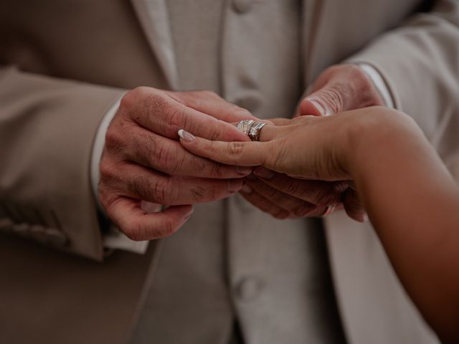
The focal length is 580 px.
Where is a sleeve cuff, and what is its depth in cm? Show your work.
Position in the image: (96, 156)
Edges: (105, 115), (122, 249)
Span in the image = sqrt((122 - 105)^2 + (249 - 115)^2) = 135 px
Actual span: about 12.5 cm
Depth = focal length * actual span / span in the image = 580 * 12.5 / 135 = 53.7 cm
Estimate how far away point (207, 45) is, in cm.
59.4
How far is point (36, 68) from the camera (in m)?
0.598
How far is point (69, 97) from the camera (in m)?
0.546
